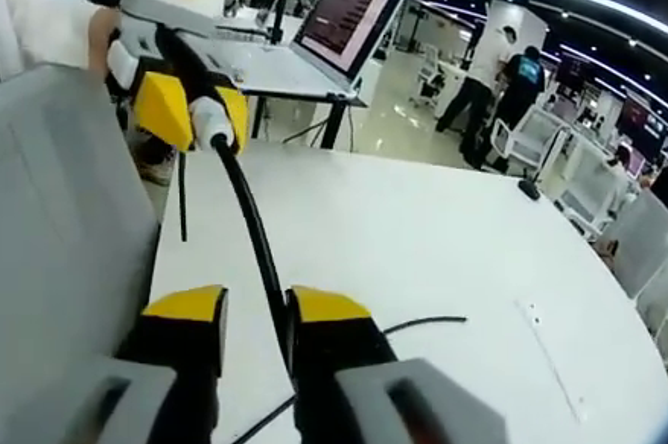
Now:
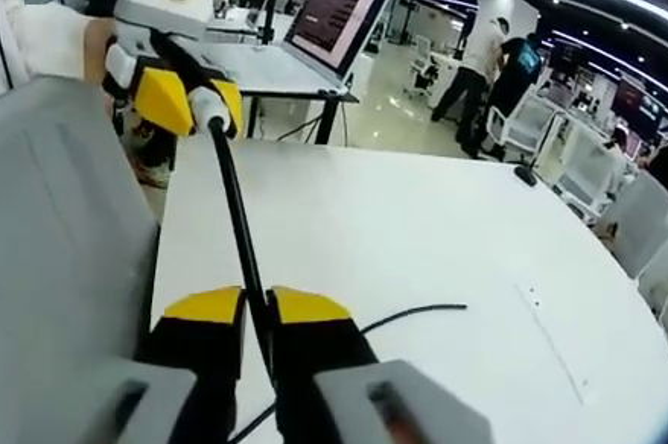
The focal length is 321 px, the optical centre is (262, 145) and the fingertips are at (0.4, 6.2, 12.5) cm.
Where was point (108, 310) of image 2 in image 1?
[105, 310]
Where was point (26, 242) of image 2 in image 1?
[20, 235]
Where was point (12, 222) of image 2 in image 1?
[6, 214]
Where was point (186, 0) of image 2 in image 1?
out of view
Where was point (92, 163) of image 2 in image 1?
[93, 155]
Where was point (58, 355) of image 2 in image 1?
[48, 353]
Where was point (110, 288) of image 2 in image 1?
[107, 286]
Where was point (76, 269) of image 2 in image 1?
[71, 266]
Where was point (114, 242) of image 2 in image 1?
[114, 240]
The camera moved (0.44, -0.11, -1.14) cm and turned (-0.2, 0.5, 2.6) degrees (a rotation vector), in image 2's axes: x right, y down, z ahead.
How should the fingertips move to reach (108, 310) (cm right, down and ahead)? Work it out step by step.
Match in image 1: (105, 310)
Lens distortion: too large to triangulate
Depth by eye ≈ 27.3 cm
Right of the camera ≈ -16.0 cm
Down from the camera ≈ 17.3 cm
From the fingertips = (right, down, depth) - fingertips = (-16.0, 17.3, 27.3) - (0.4, 6.2, 12.5) = (-16.4, 11.1, 14.8) cm
Would the fingertips close on that exact spot? no
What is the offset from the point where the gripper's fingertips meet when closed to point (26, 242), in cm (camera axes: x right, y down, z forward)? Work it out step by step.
Match in image 1: (20, 235)
Lens distortion: too large to triangulate
Depth by eye ≈ 20.0 cm
Right of the camera ≈ -19.2 cm
Down from the camera ≈ 7.9 cm
From the fingertips = (right, down, depth) - fingertips = (-19.2, 7.9, 20.0) - (0.4, 6.2, 12.5) = (-19.6, 1.7, 7.5) cm
Would the fingertips close on that exact spot? no
